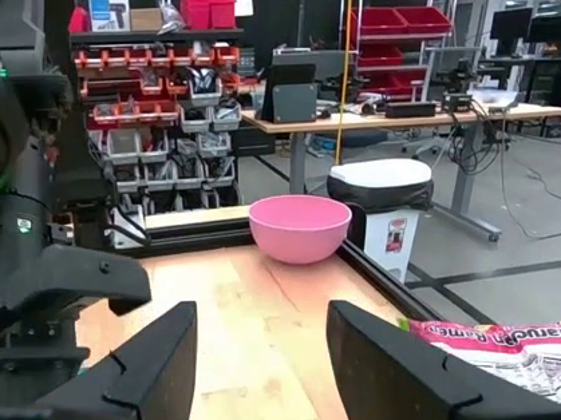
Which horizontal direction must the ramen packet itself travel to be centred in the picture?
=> Left
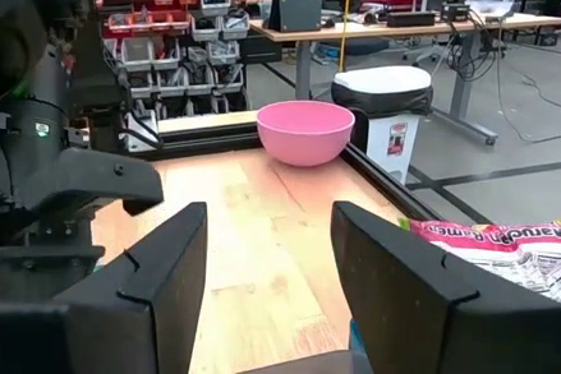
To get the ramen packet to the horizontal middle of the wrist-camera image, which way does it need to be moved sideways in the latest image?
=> Left
